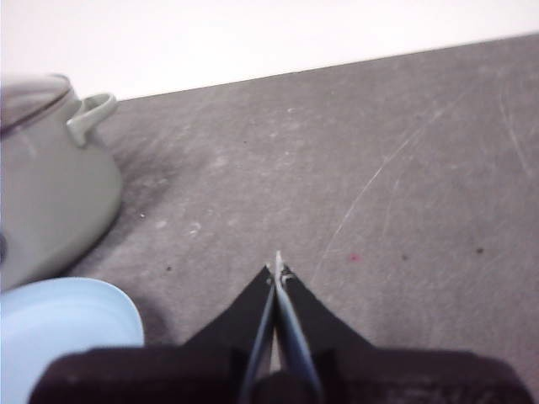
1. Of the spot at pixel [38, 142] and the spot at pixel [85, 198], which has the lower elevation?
spot at pixel [85, 198]
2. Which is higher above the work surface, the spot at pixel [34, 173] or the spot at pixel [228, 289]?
spot at pixel [34, 173]
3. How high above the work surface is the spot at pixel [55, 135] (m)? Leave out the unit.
0.117
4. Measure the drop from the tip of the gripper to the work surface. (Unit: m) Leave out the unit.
0.118
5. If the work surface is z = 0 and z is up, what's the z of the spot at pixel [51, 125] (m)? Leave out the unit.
0.125
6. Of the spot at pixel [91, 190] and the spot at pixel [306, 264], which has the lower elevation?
spot at pixel [306, 264]
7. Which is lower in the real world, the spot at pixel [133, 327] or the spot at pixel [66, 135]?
spot at pixel [133, 327]
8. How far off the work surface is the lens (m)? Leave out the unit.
0.213
